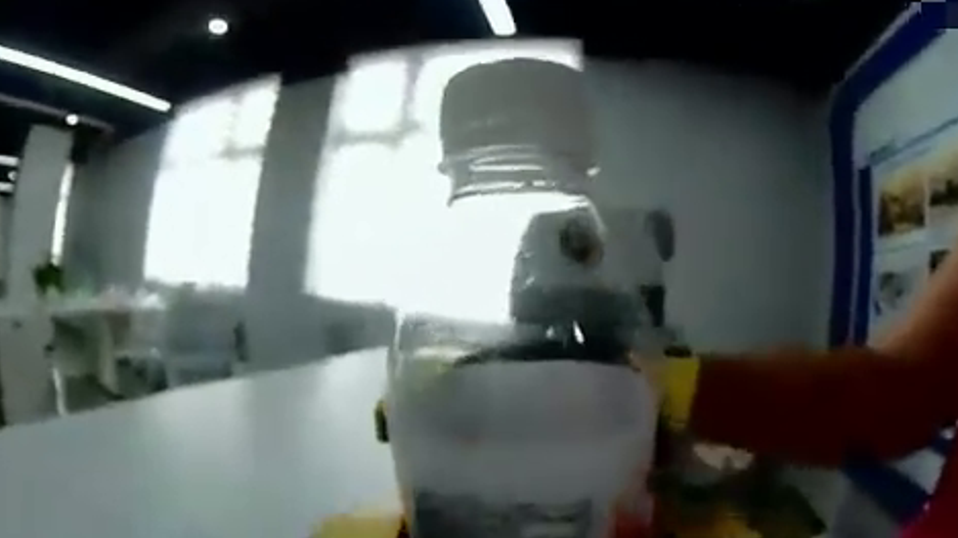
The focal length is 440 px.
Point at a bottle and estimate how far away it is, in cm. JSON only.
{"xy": [520, 395], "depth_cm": 6.8}
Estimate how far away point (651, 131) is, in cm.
222.6
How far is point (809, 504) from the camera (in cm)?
193.9
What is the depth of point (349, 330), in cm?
265.1
